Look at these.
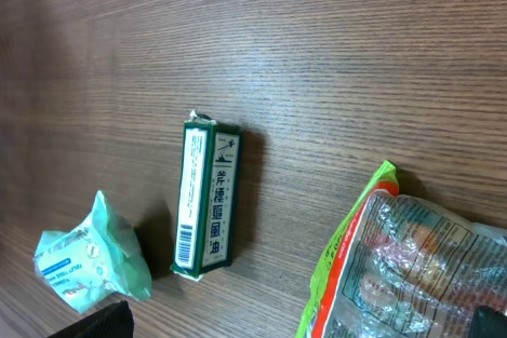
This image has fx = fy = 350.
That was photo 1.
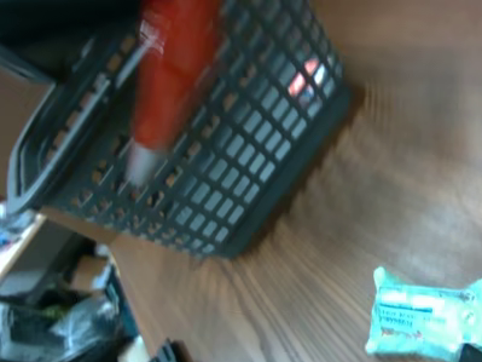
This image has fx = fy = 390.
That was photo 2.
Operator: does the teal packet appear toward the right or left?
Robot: Right.
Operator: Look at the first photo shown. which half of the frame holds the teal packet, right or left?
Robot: Left.
